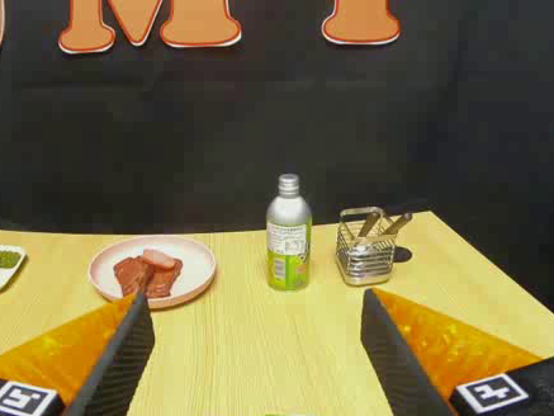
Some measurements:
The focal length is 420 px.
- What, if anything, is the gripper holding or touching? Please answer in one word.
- Nothing
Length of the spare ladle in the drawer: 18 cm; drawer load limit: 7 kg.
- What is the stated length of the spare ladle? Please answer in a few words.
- 18 cm
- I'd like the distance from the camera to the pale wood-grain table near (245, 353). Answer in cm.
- approx. 49.4 cm
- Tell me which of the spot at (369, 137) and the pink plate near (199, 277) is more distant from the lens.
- the spot at (369, 137)
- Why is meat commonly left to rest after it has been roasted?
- Resting allows the meat to retain more of its juices when it is carved.
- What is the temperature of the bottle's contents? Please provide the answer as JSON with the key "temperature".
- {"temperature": "cannot be determined from the photo"}
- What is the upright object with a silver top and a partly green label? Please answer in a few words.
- A metallic bottle
